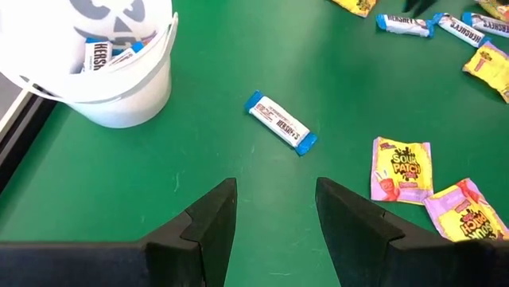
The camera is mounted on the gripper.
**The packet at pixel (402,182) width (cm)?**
Close to 7.3cm.

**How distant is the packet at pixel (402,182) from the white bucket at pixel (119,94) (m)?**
Straight line: 0.309m.

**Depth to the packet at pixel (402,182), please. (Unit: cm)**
Roughly 29.9cm.

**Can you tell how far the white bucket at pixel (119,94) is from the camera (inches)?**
Close to 8.4in.

